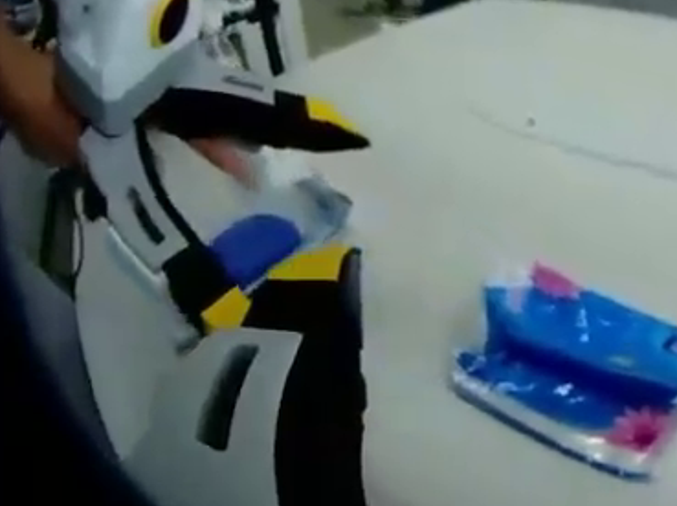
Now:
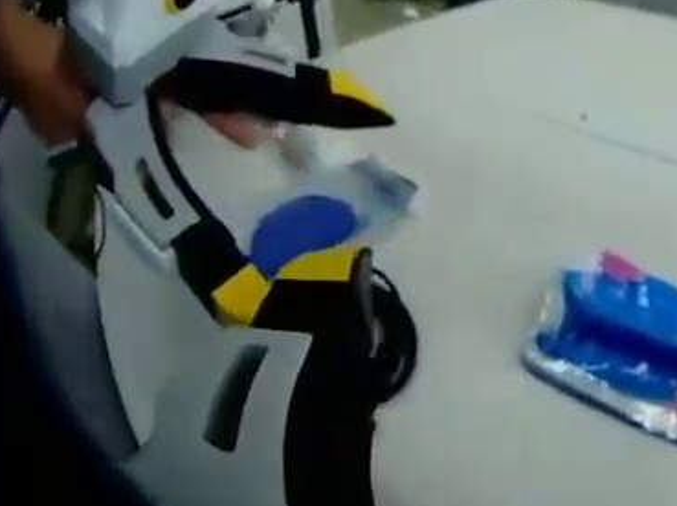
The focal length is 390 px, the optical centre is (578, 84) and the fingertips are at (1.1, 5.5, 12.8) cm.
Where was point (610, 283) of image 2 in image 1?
[541, 299]
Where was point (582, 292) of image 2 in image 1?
[507, 311]
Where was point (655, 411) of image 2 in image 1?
[592, 441]
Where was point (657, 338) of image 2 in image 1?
[588, 362]
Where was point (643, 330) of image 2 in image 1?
[572, 353]
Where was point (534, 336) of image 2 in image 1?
[457, 356]
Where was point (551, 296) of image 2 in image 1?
[478, 312]
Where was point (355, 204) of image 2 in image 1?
[298, 221]
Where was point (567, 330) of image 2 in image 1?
[494, 351]
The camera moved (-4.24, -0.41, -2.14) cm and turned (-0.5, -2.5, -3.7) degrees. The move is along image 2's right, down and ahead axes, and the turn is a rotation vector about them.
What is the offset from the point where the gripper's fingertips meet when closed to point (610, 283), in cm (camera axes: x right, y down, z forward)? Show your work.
Same point in image 1: (541, 299)
Lens distortion: too large to triangulate
Depth ≈ 23.5 cm
Right of the camera ≈ 2.1 cm
Down from the camera ≈ 13.2 cm
From the fingertips = (right, down, depth) - fingertips = (2.1, 13.2, 23.5) - (1.1, 5.5, 12.8) = (1.0, 7.7, 10.7) cm
Is that point where the fingertips would close? no
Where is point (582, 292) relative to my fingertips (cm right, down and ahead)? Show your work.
Same point in image 1: (507, 311)
Lens distortion: too large to triangulate
Depth ≈ 21.3 cm
Right of the camera ≈ 0.2 cm
Down from the camera ≈ 12.7 cm
From the fingertips = (right, down, depth) - fingertips = (0.2, 12.7, 21.3) - (1.1, 5.5, 12.8) = (-0.9, 7.2, 8.5) cm
Is that point where the fingertips would close? no
